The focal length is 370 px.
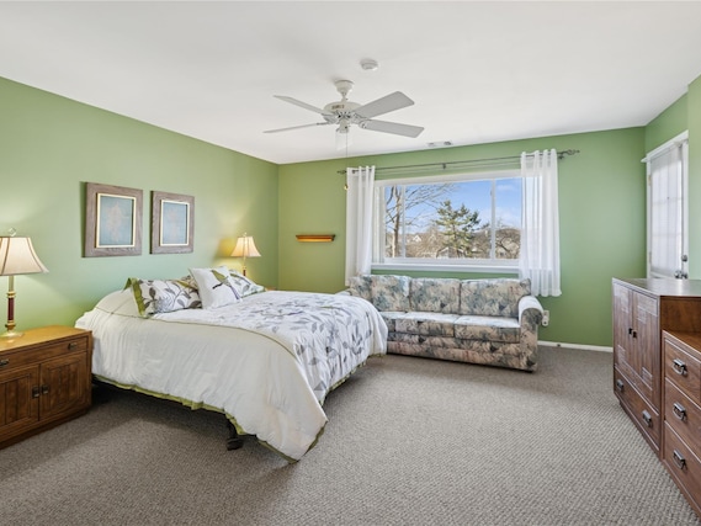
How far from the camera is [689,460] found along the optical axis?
5.87 ft

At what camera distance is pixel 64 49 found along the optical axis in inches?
97.5

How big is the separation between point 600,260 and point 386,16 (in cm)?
378

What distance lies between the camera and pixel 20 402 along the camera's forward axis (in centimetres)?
250

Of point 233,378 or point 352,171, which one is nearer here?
point 233,378

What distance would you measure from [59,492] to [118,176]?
2.78 meters

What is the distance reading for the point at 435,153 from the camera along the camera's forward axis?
16.6ft

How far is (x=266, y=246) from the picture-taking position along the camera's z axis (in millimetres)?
5844

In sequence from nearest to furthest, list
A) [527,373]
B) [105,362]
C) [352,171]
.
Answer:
[105,362] → [527,373] → [352,171]

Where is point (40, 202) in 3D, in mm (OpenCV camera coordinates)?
(-2565, -500, 3104)

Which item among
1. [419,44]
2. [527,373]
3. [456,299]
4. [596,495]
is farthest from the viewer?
[456,299]

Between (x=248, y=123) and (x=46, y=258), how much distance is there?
2.22 m

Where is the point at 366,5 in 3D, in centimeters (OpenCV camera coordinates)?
(9, -139, 201)

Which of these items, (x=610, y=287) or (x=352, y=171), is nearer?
(x=610, y=287)

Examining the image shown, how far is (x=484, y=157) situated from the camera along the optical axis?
4783mm

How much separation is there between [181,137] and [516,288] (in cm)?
428

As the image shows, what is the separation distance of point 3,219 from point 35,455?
177cm

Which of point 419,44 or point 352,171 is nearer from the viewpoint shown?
point 419,44

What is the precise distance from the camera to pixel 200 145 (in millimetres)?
4593

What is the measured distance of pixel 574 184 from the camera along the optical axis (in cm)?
442

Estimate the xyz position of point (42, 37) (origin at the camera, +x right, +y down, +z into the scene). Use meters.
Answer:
(-1.92, -1.40, 2.34)

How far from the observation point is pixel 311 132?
4.29m

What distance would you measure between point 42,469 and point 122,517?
804mm
